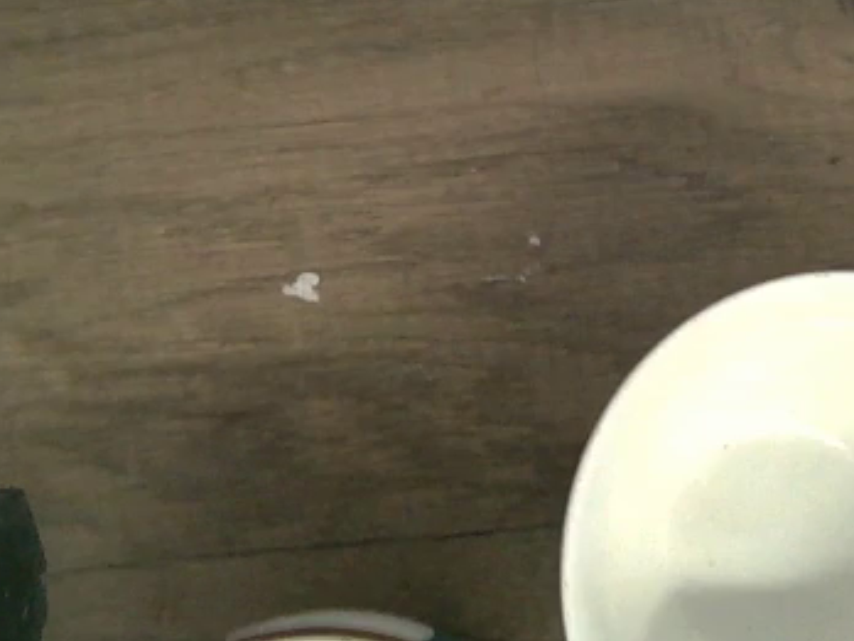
Depth to the pale round dish at 769,467, please. Report lengths in cm.
23.4 cm
Right or left: which way to slide the gripper toward the pale round dish at 769,467?
right
